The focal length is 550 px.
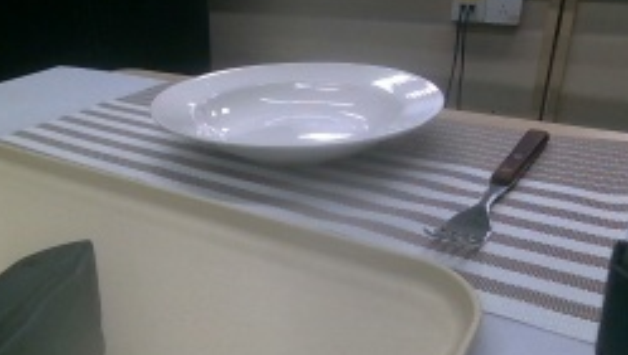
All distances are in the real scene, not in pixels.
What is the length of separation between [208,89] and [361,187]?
0.179 metres

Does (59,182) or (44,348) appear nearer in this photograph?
(44,348)

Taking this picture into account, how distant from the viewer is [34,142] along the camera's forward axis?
0.432m

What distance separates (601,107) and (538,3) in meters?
0.304

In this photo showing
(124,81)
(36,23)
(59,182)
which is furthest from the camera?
(36,23)

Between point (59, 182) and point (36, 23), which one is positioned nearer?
point (59, 182)

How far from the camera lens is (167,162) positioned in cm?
38.9

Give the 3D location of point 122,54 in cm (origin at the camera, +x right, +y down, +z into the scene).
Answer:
(-41.2, -26.4, 119.3)

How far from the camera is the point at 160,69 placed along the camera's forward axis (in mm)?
1323

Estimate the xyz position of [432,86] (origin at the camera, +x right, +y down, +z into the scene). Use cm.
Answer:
(8.9, -6.7, 42.2)

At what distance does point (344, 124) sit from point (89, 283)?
1.184 ft

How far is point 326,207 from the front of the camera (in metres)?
0.319

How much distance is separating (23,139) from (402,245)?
1.082 ft

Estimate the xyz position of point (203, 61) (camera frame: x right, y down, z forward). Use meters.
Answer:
(-0.293, -0.303, 1.468)

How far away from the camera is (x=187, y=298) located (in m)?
0.235

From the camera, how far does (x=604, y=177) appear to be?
0.352 meters

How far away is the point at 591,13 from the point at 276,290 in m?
1.391

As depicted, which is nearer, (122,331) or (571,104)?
(122,331)

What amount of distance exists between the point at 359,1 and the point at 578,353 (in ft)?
4.887

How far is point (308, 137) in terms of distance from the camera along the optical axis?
1.369 feet

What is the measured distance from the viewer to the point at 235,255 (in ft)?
0.873

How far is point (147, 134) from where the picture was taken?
1.450ft

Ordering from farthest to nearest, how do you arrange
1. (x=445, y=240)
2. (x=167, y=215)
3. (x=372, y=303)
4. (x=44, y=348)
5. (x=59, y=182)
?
(x=59, y=182), (x=167, y=215), (x=445, y=240), (x=372, y=303), (x=44, y=348)
